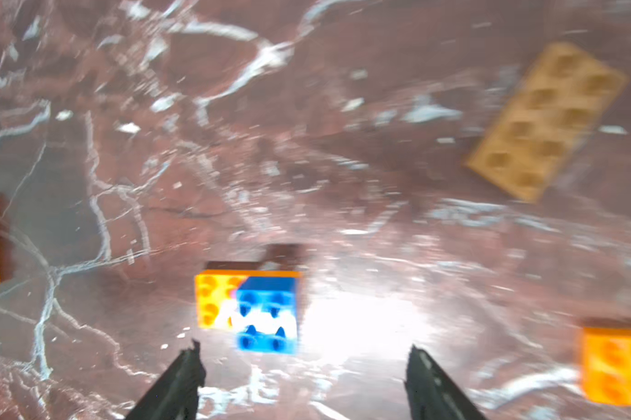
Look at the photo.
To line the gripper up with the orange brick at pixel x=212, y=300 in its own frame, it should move 5.5 cm to the left and 5.1 cm down.
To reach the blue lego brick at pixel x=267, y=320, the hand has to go left.
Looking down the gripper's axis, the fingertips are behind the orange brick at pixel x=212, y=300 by 7.5 cm.
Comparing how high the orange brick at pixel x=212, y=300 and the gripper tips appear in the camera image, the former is higher.
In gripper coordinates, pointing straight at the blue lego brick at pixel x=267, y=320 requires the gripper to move down.
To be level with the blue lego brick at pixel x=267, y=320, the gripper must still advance 5.1 cm.
